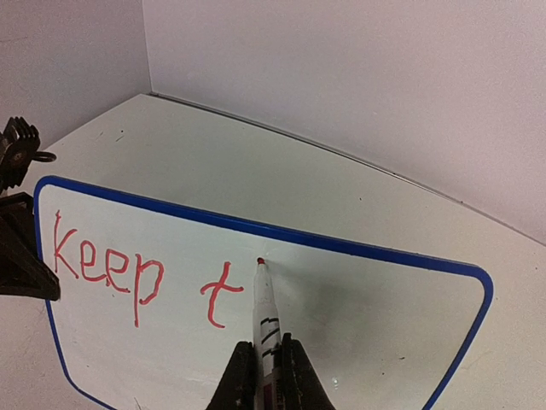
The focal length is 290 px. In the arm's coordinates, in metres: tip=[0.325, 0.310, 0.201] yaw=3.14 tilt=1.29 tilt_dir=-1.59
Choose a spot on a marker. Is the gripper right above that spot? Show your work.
Marker: at (270, 399)
Going straight down, the gripper lands at: (273, 353)
Gap right in the picture ≈ -0.002 m
Gap up in the picture ≈ -0.020 m
Picture right, in the arm's axes = (cos(yaw), sin(yaw)) = (cos(3.14), sin(3.14)) = (-1.000, 0.002)
Picture up, in the arm's axes = (-sin(yaw), cos(yaw)) = (-0.002, -1.000)
Move = gap right × picture right + gap up × picture up = -0.002 × (-1.000, 0.002) + (-0.020) × (-0.002, -1.000) = (0.002, 0.020) m
Goal = tip + move = (0.325, 0.310) + (0.002, 0.020) = (0.327, 0.330) m
Length of the move = √(0.002² + 0.020²) = 0.02010 m
Lined up (within 0.02 m)? 0.02010 ≥ 0.02, so no
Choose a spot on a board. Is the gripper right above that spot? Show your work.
Board: at (150, 316)
Going straight down, the gripper lands at: (273, 353)
Gap right in the picture ≈ -0.071 m
Gap up in the picture ≈ 0.041 m
Picture right, in the arm's axes = (cos(yaw), sin(yaw)) = (cos(3.14), sin(3.14)) = (-1.000, 0.002)
Picture up, in the arm's axes = (-sin(yaw), cos(yaw)) = (-0.002, -1.000)
Move = gap right × picture right + gap up × picture up = -0.071 × (-1.000, 0.002) + 0.041 × (-0.002, -1.000) = (0.071, -0.041) m
Goal = tip + move = (0.325, 0.310) + (0.071, -0.041) = (0.396, 0.269) m
Length of the move = √(0.071² + (-0.041)²) = 0.082 m
Lined up (within 0.02 m)? 0.082 ≥ 0.02, so no
